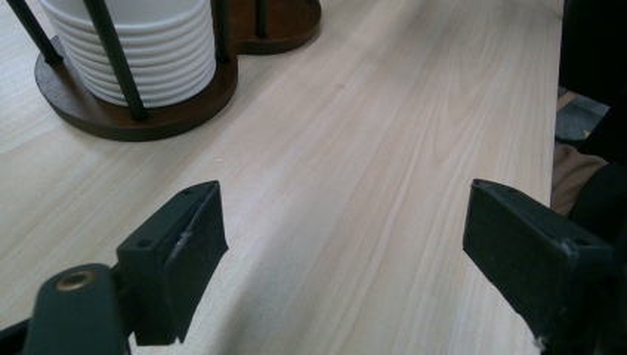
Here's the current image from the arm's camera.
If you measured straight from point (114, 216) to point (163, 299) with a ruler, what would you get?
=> 100 millimeters
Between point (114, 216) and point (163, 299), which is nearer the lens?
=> Looks like point (163, 299).
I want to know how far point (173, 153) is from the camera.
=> Depth: 170 millimeters.
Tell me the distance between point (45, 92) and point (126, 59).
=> That's roughly 66 millimeters.
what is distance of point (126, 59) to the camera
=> About 136 millimeters.
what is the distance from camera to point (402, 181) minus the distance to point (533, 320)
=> The gap is 118 millimeters.
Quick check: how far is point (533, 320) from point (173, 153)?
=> It's about 164 millimeters.
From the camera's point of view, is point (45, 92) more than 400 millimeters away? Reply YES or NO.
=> NO
